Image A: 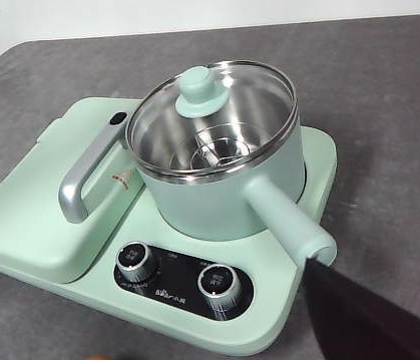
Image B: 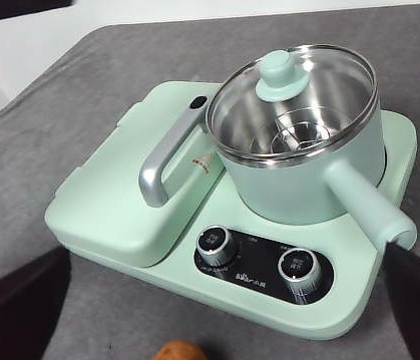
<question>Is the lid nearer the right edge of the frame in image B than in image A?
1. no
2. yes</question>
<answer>2</answer>
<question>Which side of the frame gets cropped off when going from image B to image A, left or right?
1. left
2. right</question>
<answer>1</answer>
